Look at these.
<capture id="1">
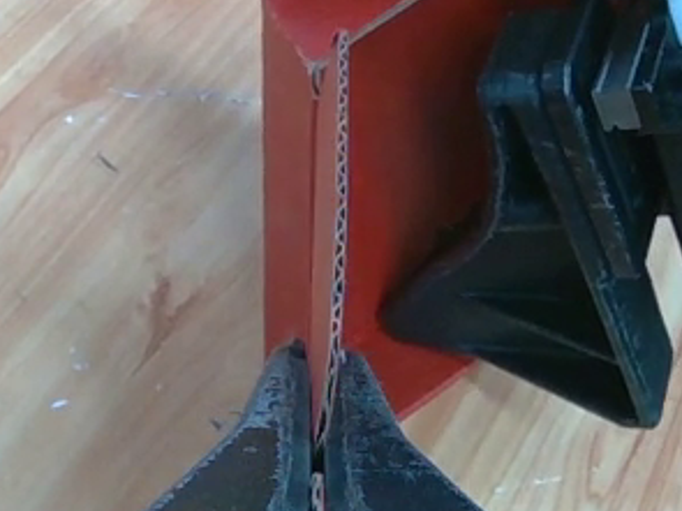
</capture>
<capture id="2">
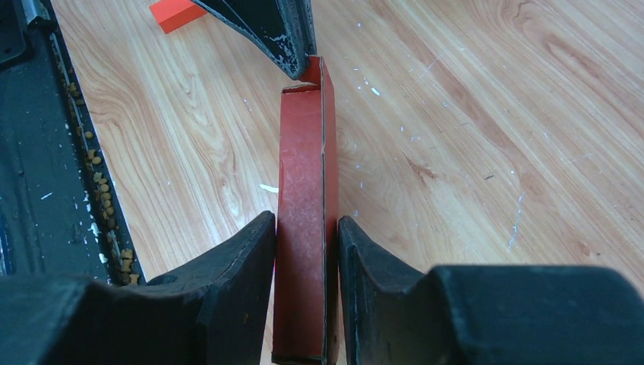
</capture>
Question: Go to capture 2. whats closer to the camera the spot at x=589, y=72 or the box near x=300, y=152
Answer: The box near x=300, y=152.

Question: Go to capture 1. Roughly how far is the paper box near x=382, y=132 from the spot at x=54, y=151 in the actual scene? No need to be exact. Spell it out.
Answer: Twelve centimetres.

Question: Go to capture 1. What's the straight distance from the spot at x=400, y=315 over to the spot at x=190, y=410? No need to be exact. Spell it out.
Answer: Six centimetres.

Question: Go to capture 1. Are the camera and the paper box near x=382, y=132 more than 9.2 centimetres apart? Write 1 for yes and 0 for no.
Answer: 1

